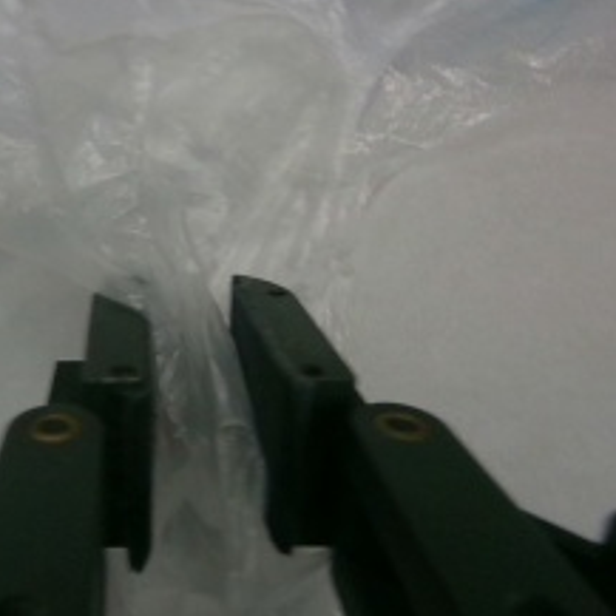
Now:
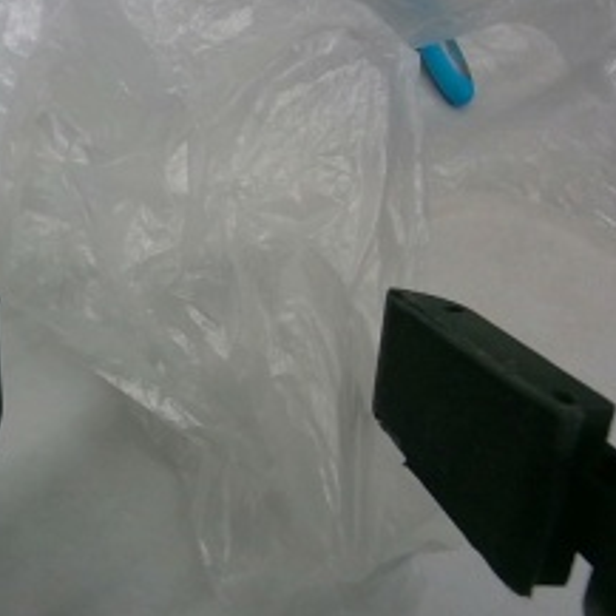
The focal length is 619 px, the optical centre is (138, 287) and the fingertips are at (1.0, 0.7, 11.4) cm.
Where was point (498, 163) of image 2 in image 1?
[611, 43]
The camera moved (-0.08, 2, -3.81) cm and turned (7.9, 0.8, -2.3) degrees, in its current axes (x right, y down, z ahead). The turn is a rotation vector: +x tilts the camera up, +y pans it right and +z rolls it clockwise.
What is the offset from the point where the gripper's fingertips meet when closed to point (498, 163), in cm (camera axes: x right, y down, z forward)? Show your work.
Match in image 1: (611, 43)
Lens distortion: small
With the camera's turn undone = (611, 43) rotated by (-7.9, -0.8, 2.3) degrees = (586, 157)
Disparity in x = 586 − 498 = 88 px
Pixels from centre = 586 − 138 = 448 px
Depth = (focal length × move right − pixels from centre × move ahead) ÷ disparity = (619 × (-0.08) − 448 × (-3.81)) ÷ 88 = (-49.52 − (-1706.88)) ÷ 88 = 1657.36 ÷ 88 = 18.8 cm
Right of the camera = (x − centre x) × depth ÷ focal length = (498 − 138) × 18.8 ÷ 619 = 10.9 cm
Down from the camera = (y − centre y) × depth ÷ focal length = (163 − 287) × 18.8 ÷ 619 = -3.8 cm
From the fingertips = (right, down, depth) − fingertips = (10.9, -3.8, 18.8) − (1.0, 0.7, 11.4) = (9.9, -4.5, 7.4) cm
Is that point where the fingertips would close? no
